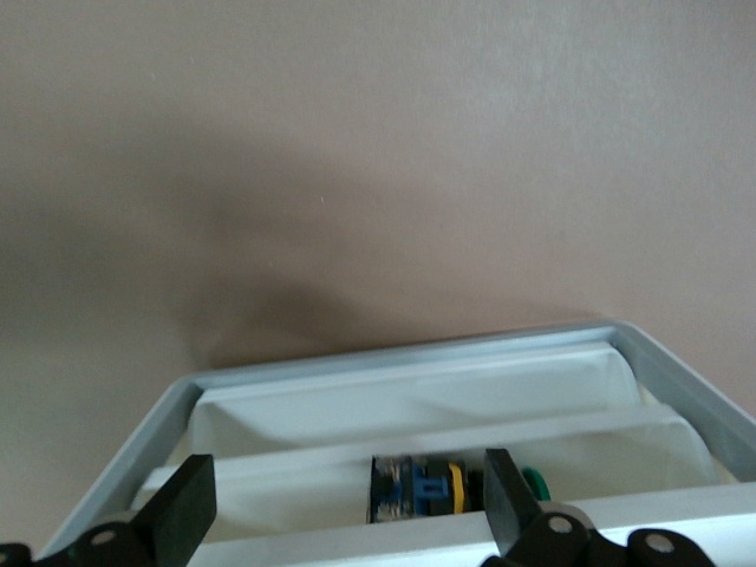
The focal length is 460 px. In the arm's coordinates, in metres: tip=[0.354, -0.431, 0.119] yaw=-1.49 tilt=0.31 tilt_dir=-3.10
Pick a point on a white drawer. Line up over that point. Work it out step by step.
White drawer: pixel (295, 502)
Where the gripper would land: (366, 311)
Offset right in the image ~ -0.030 m
Offset up in the image ~ -0.054 m
Image right, in the arm's axes = (cos(yaw), sin(yaw)) = (cos(-1.49), sin(-1.49)) = (0.081, -0.997)
Image up, in the arm's axes = (-sin(yaw), cos(yaw)) = (0.997, 0.081)
Move = offset right * image right + offset up * image up = -0.030 * (0.081, -0.997) + (-0.054) * (0.997, 0.081) = (-0.056, 0.026) m
New position = tip + move = (0.354, -0.431) + (-0.056, 0.026) = (0.298, -0.405) m
Length of the move = sqrt((-0.056)**2 + 0.026**2) = 0.062 m
Already lined up (within 0.02 m)? 0.062 >= 0.02, so no
